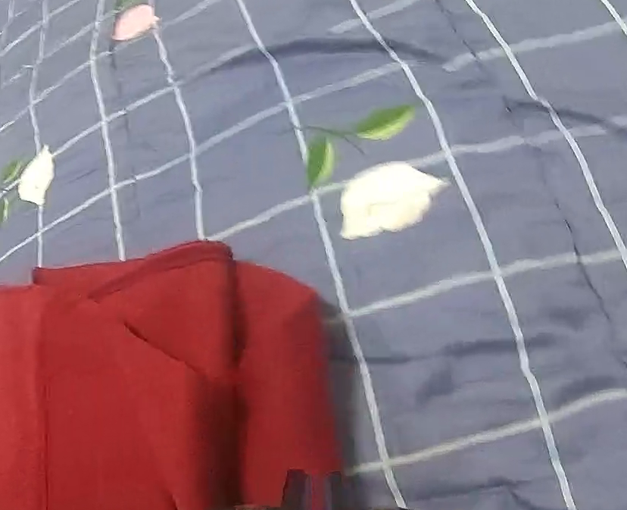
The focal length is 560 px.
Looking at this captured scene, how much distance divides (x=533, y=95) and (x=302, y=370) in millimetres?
181

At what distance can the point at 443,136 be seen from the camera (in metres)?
0.278

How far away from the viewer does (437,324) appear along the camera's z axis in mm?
241

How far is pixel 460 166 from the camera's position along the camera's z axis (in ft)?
0.876

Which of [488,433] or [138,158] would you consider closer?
[488,433]

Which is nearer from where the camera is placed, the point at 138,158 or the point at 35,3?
the point at 138,158

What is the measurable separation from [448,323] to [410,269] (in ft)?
0.103

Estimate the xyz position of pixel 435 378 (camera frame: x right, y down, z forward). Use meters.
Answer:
(0.052, 0.052, 0.233)

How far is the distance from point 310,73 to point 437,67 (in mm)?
76

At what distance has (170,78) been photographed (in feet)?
1.266

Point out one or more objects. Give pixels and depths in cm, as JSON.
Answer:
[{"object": "bed", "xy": [533, 206], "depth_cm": 24.5}]

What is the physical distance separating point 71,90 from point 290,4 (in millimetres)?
199

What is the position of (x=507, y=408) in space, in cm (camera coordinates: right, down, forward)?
(8.0, 6.1, 21.7)

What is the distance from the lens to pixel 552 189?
245 millimetres

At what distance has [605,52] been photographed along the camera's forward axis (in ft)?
0.860

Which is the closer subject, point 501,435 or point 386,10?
point 501,435

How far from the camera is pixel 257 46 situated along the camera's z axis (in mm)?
358

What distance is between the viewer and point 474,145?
0.883ft
